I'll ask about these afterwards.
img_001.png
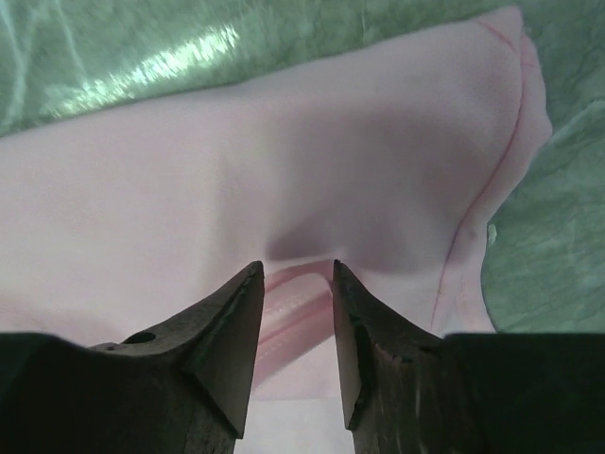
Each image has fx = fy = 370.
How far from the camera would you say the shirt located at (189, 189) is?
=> About 14.7 centimetres.
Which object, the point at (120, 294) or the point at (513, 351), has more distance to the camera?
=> The point at (120, 294).
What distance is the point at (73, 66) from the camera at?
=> About 12.9 centimetres.
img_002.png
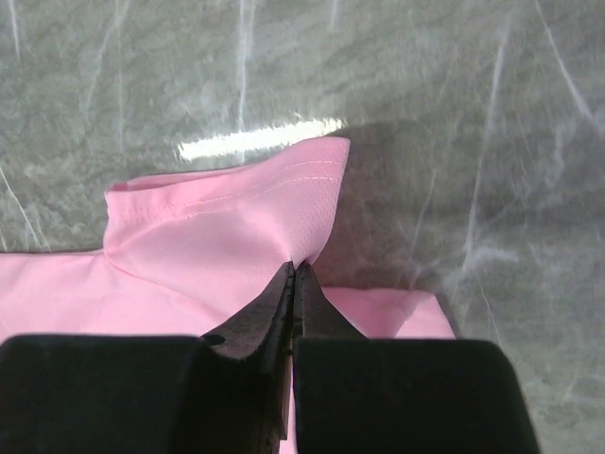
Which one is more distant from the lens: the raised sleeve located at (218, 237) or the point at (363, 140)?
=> The raised sleeve located at (218, 237).
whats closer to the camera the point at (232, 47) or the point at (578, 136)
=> The point at (578, 136).
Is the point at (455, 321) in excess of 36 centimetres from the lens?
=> No.
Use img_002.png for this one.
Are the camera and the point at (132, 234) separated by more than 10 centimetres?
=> Yes.
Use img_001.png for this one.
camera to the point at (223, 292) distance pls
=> About 10.8 centimetres.
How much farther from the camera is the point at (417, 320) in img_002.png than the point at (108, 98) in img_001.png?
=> 5.3 centimetres.
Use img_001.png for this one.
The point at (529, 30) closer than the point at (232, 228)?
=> Yes.
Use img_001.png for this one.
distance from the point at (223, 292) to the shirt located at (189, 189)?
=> About 5.6 centimetres.
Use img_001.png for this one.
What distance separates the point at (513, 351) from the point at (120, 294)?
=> About 18.0 centimetres.
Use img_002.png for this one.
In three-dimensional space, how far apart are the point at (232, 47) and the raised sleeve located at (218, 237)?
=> About 9.5 centimetres.
